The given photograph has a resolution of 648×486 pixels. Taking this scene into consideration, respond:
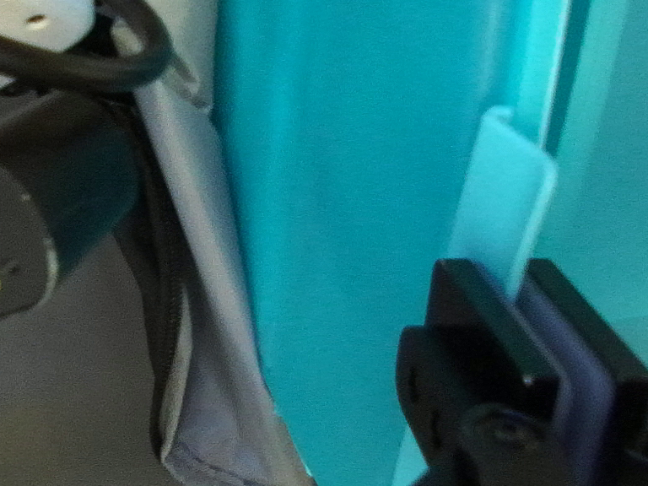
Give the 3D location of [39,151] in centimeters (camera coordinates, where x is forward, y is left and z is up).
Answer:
(13.7, 4.6, 1.5)

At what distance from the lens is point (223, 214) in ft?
0.971

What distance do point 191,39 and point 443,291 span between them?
0.541 ft

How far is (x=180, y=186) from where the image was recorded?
0.293 m

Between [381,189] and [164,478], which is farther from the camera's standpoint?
[164,478]

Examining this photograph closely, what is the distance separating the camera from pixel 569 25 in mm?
163

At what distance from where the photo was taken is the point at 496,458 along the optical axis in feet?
0.371

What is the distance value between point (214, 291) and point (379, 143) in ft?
0.357

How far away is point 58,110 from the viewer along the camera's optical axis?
5.93 inches

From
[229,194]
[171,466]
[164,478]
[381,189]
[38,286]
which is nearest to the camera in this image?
[38,286]

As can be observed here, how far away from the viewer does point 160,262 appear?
303 millimetres

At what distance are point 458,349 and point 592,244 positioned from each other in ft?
0.166

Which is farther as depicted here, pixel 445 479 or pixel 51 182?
pixel 51 182

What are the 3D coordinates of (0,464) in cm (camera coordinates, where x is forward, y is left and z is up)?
(61.7, 23.5, -16.3)

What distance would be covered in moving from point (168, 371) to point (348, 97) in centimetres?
13.8

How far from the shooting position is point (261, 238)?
283mm

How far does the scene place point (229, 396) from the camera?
323mm
